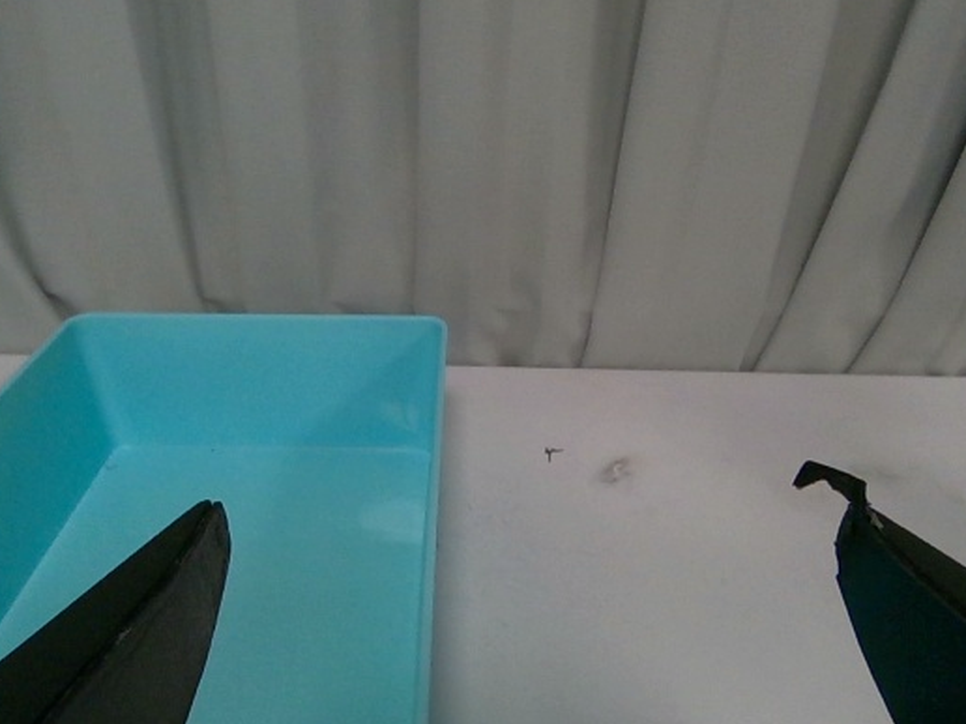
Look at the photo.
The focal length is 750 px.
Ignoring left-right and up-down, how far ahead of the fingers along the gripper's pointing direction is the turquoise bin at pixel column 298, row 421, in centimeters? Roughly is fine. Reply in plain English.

The forward distance from the fingertips along the gripper's axis to the turquoise bin at pixel column 298, row 421 is 34 centimeters.

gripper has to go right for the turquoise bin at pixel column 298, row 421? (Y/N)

N

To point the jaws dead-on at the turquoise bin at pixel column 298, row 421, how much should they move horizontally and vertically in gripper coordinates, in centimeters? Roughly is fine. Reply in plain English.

The in-plane displacement from the gripper axis to the turquoise bin at pixel column 298, row 421 amounts to 11 centimeters left and 23 centimeters down.

